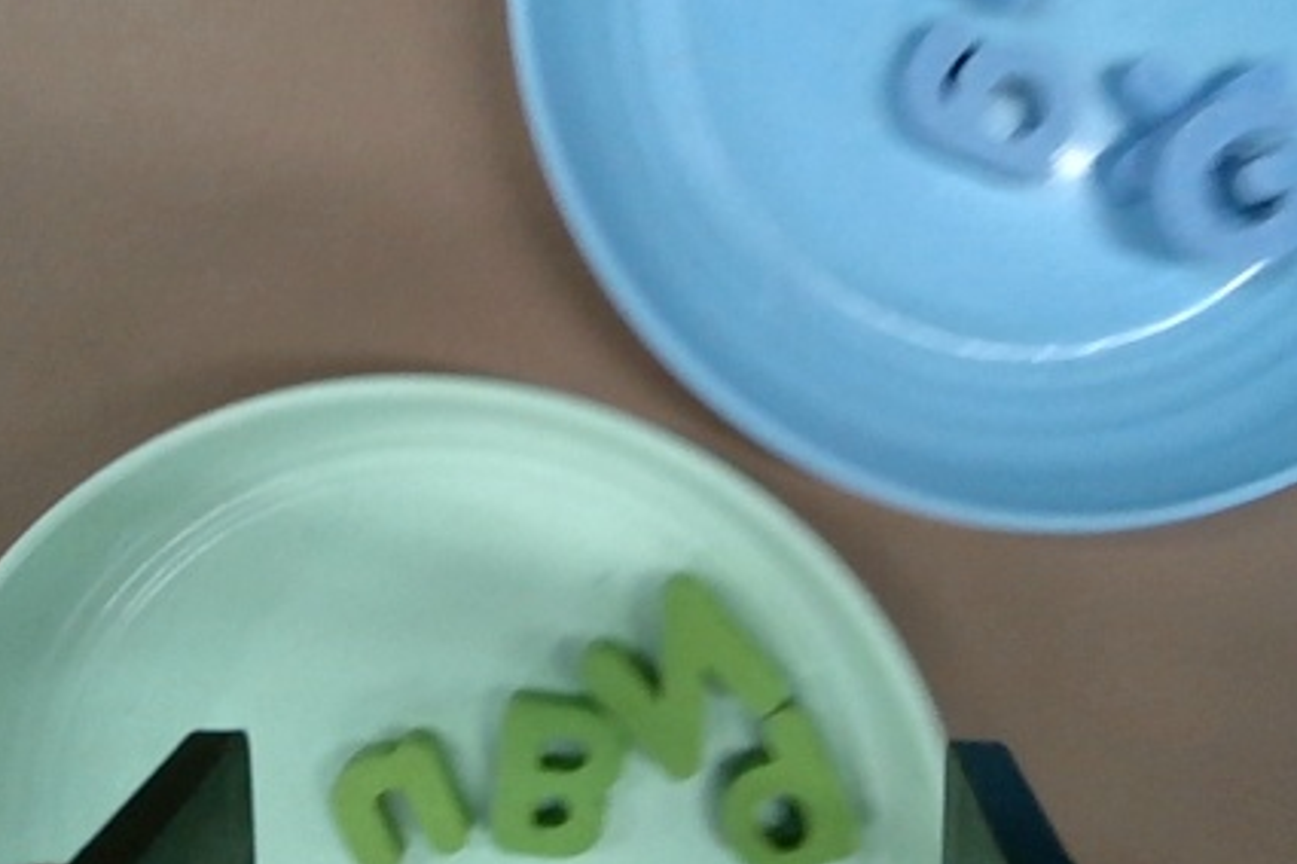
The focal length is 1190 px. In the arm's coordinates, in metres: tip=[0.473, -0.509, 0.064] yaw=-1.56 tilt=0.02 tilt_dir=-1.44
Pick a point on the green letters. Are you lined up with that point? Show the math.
Green letters: at (602, 758)
Spot straight below the gripper: (613, 644)
Error right in the image ≈ -0.003 m
Error up in the image ≈ -0.021 m
Image right, in the arm's axes = (cos(yaw), sin(yaw)) = (cos(-1.56), sin(-1.56)) = (0.011, -1.000)
Image up, in the arm's axes = (-sin(yaw), cos(yaw)) = (1.000, 0.011)
Move = error right · image right + error up · image up = -0.003 · (0.011, -1.000) + (-0.021) · (1.000, 0.011) = (-0.021, 0.003) m
Goal = tip + move = (0.473, -0.509) + (-0.021, 0.003) = (0.452, -0.506) m
Distance to move = √((-0.021)² + 0.003²) = 0.021 m
Lined up (within 0.02 m)? 0.021 ≥ 0.02, so no
